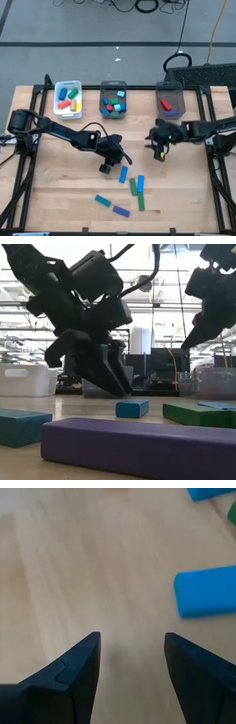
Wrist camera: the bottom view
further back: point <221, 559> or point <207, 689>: point <221, 559>
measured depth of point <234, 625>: 12.4 cm
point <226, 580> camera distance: 11.8 cm
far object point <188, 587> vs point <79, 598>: point <79, 598>
